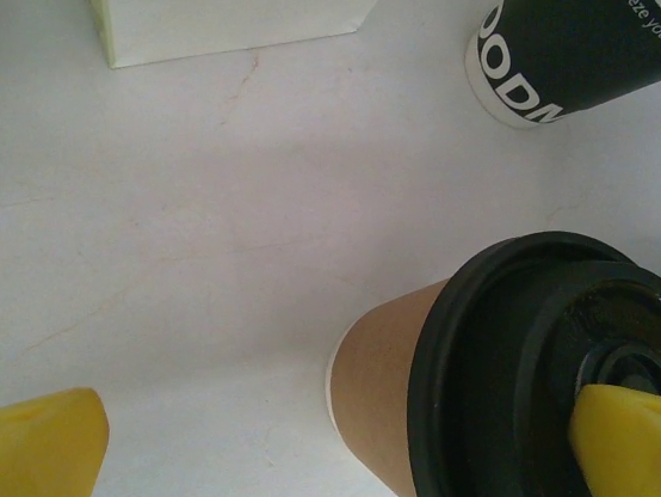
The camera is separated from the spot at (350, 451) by 18 cm.
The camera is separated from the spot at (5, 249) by 15 cm.
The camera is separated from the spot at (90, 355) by 15 cm.
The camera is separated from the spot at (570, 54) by 18 cm.
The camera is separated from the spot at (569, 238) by 12 cm.
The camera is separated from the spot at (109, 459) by 15 cm.
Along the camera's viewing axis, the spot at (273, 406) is 17 cm out.
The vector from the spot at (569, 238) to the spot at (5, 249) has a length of 17 cm.
